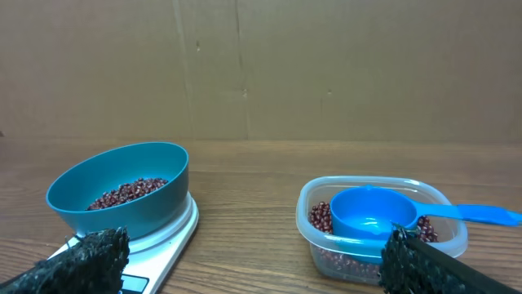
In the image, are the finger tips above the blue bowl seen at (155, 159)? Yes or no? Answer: No.
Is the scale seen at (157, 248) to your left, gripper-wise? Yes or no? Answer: Yes.
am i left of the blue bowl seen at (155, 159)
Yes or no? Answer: No.
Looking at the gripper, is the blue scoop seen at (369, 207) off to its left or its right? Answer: right
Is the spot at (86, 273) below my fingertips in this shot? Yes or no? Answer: Yes.
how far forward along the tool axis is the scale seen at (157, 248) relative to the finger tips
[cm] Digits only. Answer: 16.4
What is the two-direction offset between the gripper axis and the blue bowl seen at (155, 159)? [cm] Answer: 16.4 to the left, 12.0 down
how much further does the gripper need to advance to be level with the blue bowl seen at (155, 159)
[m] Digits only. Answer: 0.295
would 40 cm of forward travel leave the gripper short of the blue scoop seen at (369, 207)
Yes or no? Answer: No.
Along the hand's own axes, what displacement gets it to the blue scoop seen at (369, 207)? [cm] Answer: 13.1 to the right, 12.7 down, 18.7 forward
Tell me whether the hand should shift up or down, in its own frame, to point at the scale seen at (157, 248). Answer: down
